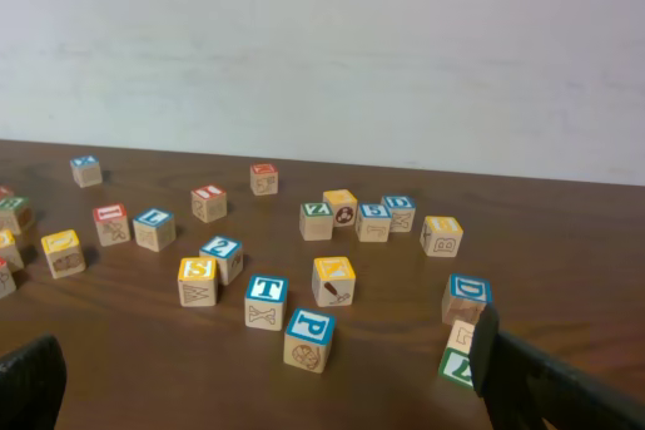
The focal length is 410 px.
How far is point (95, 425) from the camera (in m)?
0.254
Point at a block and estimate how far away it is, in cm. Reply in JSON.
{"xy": [312, 325], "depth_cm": 28.4}
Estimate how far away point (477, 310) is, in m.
0.316
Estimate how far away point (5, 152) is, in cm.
62.8
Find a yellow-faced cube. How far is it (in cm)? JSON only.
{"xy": [61, 243], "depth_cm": 36.7}
